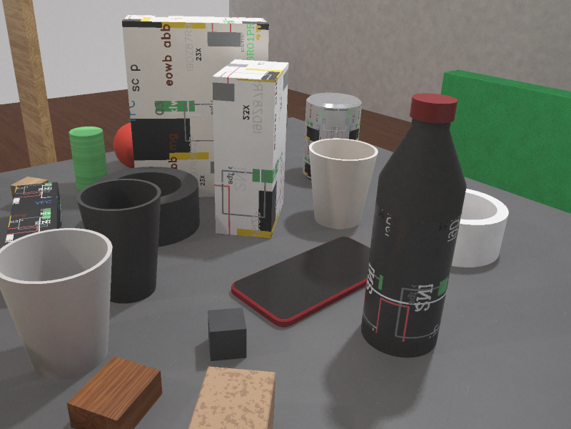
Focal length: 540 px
Please determine whether point <160, 382> is closer to the camera than the box at <249, 146>. -> Yes
Please determine whether point <455, 173> is closer to the camera than point <285, 319>. -> Yes
Please determine whether point <459, 180> is closer to the camera than the cup at <340, 180>. -> Yes
Please determine whether point <170, 279> is closer to the camera than point <479, 206>. -> Yes
How far is point <253, 201> from me, looking through this camera? Tell me briefly. -> Looks like 22.6in.
If I drew a straight line from point <479, 206> to point <455, 173>, how long would it be? Tell me briefly. -> approx 9.9in
